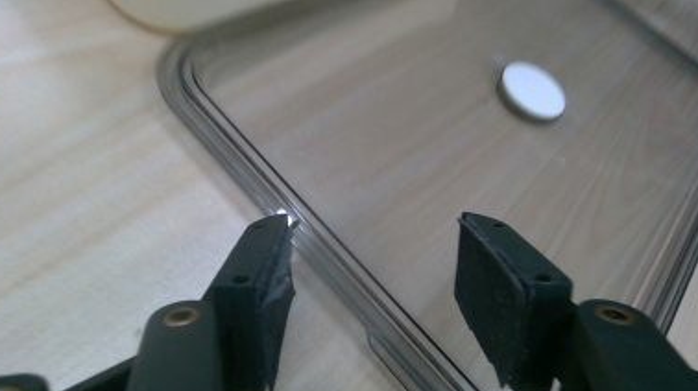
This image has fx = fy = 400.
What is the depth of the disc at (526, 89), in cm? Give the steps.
Actual span ≈ 3.6 cm
Opposite edges: (501, 74), (562, 110)
Span in pixels = √((562 - 501)² + (110 - 74)²) = 71 px
Depth = focal length · actual span / span in pixels = 400 · 3.6 / 71 = 20.3 cm
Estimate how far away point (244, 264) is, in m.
0.077
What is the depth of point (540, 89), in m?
0.205
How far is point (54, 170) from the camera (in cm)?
12.3
